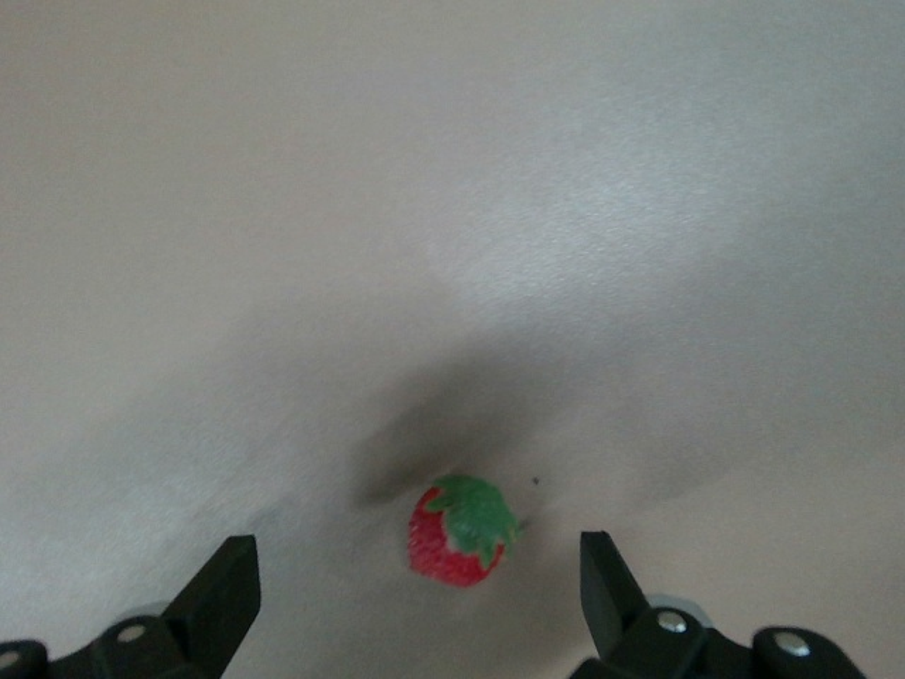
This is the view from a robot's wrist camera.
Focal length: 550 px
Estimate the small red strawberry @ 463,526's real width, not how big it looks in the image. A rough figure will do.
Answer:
To fit around the small red strawberry @ 463,526, the fingers should spread 3 cm.
